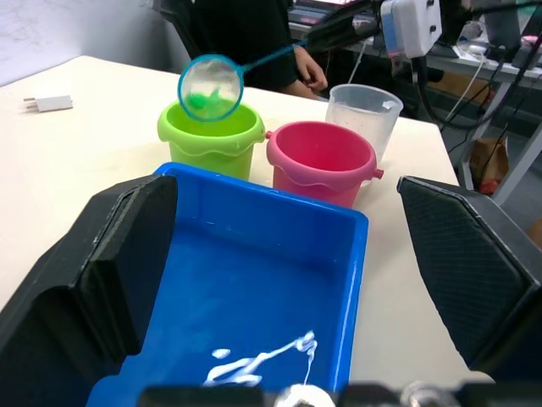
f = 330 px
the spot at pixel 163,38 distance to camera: 102.4 cm
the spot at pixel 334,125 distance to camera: 35.5 cm
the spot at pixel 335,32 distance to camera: 30.8 cm
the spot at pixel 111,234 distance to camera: 6.1 cm
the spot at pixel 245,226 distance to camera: 30.7 cm
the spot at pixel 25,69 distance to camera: 64.7 cm
